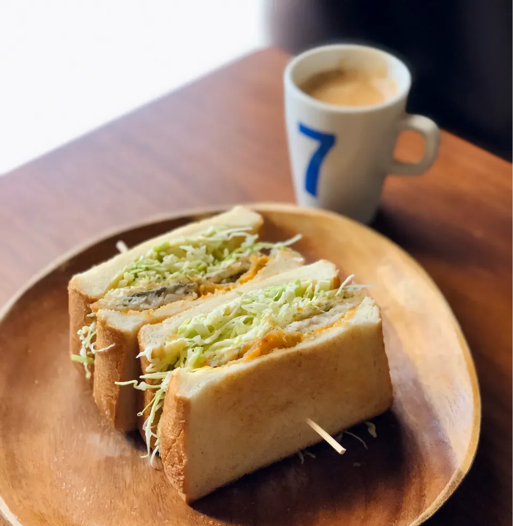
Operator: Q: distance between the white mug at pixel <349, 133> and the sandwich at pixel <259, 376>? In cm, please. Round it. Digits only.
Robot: 17
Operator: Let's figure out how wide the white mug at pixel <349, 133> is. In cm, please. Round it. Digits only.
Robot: 9
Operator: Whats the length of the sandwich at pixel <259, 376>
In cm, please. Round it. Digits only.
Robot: 12
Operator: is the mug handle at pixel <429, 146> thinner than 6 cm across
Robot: Yep
